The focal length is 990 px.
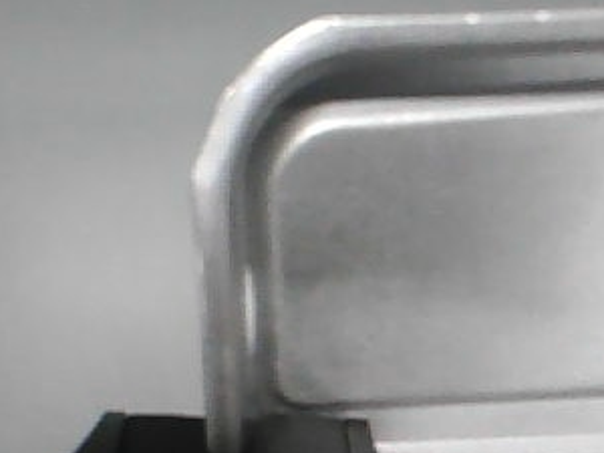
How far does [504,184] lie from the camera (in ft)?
0.419

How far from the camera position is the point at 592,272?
0.132m

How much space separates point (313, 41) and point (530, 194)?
0.034 m

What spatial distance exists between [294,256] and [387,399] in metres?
0.023

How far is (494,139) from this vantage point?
0.418 feet

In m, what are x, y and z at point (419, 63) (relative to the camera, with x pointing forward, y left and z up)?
(0.123, -0.014, 0.020)

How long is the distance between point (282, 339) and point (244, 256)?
0.012 meters

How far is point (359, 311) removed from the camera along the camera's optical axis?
0.421ft

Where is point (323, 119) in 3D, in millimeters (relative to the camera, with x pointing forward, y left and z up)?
(124, -3, 13)

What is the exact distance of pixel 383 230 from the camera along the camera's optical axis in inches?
4.96

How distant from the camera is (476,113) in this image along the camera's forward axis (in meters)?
0.127

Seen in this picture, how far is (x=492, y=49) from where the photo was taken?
0.408 ft

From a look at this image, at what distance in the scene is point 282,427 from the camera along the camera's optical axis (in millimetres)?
108

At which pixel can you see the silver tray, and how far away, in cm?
(558, 238), 13.0 cm
